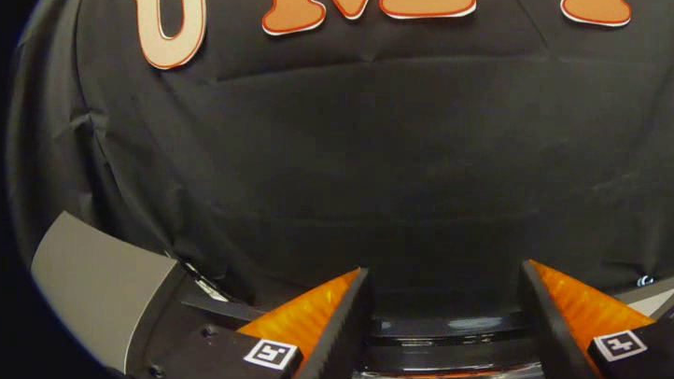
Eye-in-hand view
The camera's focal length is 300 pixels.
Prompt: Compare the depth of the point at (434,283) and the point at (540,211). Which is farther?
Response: the point at (434,283)

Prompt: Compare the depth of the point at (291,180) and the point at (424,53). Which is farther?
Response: the point at (291,180)

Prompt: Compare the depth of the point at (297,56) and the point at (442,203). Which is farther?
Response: the point at (442,203)

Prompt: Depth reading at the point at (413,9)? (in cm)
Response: 37.9 cm

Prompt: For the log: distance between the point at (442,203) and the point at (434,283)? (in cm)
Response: 32.5 cm

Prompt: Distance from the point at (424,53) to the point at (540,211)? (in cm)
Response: 46.6 cm

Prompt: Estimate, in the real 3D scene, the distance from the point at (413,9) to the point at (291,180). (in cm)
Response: 45.8 cm

